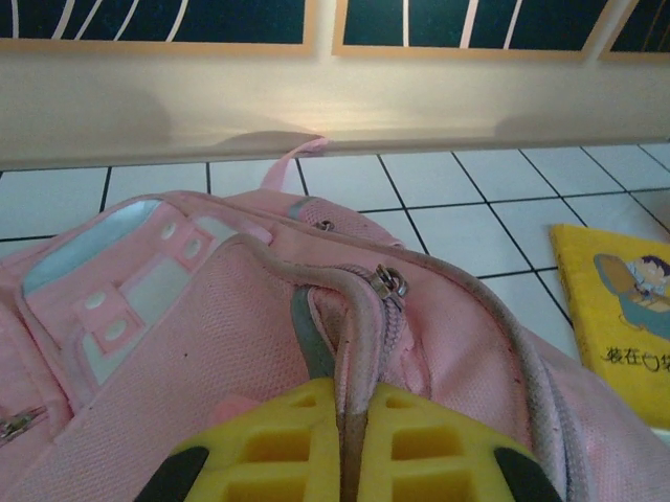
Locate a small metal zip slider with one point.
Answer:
(389,280)

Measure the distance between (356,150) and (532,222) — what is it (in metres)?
0.222

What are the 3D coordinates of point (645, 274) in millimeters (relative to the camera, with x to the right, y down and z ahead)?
(299, 20, 392)

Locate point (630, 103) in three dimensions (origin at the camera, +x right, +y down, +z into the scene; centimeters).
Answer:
(42.6, -21.5, 58.6)

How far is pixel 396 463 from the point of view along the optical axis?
6.0cm

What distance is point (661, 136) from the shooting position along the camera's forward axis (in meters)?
0.649

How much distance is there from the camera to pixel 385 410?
0.251 feet

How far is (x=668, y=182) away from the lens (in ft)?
1.765

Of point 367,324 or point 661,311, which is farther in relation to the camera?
point 661,311

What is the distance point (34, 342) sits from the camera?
245mm

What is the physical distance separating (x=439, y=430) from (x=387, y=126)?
0.489 m

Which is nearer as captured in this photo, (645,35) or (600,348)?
(600,348)

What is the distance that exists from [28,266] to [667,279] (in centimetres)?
54.1

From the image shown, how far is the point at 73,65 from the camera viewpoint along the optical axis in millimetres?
390

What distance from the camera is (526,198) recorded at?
18.83 inches

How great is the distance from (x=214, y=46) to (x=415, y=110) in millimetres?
244

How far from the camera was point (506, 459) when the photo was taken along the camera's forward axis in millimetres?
61

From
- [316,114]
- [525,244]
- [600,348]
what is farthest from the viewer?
[316,114]
